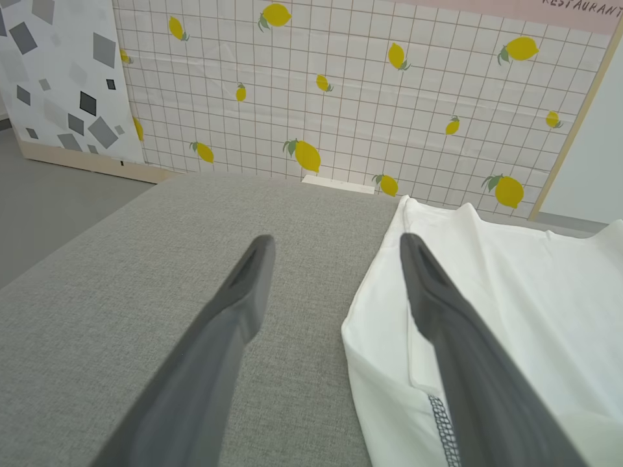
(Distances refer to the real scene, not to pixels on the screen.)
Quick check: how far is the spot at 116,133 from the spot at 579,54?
128.5 cm
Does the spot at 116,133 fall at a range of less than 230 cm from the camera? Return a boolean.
True
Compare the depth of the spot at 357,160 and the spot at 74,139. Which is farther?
The spot at 74,139
